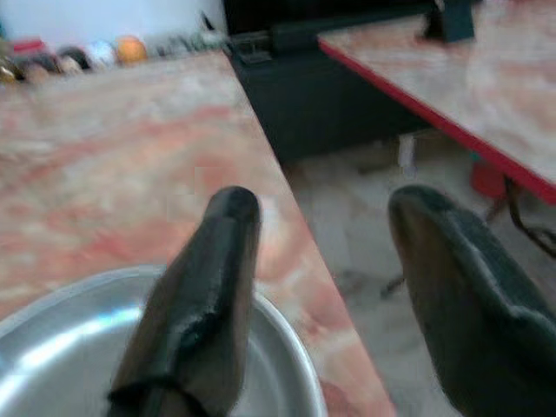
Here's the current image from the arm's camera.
### Check: the spot at pixel <269, 248> nearer than 64 cm to camera? (Y/N)
Y.

### Assess if the spot at pixel <26, 248> is at a larger distance from the camera than the spot at pixel <246, 194>. (Y/N)
Y.

### How far from the spot at pixel <321, 364> is the spot at pixel <269, 248>? (in cm) Leave out the unit.
10.1

### Depth estimate for the spot at pixel <205, 218>, please. (in cm) Leave out the unit.
8.5

### What is the depth value of the spot at pixel <534, 137>? (in cm) Leave out the unit.
33.0

### Distance between the spot at pixel <534, 137> and the spot at pixel <26, 248> please
(in cm) Leave out the unit.
46.5

### Depth estimate for the spot at pixel <63, 375>, please. (in cm) Leave out the unit.
19.2

### Distance of the spot at pixel <321, 364> from camera < 10 cm? (Y/N)
N.

